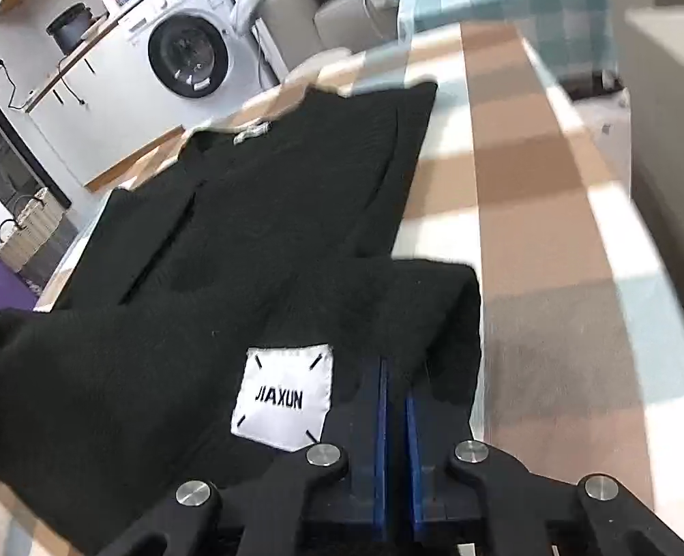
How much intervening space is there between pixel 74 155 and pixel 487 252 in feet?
11.036

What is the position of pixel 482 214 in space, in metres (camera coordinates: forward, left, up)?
(0.213, -0.074, 0.034)

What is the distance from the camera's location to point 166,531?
0.060m

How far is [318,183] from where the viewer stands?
0.289 meters

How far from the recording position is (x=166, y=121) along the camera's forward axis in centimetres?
237.7

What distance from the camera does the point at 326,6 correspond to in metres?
1.590

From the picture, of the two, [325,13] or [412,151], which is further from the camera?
[325,13]

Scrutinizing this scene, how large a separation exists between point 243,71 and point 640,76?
87.04 inches

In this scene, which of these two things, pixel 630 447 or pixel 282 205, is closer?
pixel 630 447

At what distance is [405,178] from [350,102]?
143 mm

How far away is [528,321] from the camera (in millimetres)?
160

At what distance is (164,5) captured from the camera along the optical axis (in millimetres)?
1732

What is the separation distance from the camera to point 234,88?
7.068 ft

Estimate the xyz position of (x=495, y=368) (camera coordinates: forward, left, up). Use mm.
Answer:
(154, -59, -36)

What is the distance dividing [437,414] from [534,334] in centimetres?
8.1

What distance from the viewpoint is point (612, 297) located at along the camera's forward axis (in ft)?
0.481

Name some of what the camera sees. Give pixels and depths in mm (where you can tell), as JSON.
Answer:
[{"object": "white label", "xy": [284, 400]}, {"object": "woven basket", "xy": [35, 226], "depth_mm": 1407}]

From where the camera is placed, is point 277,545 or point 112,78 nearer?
point 277,545
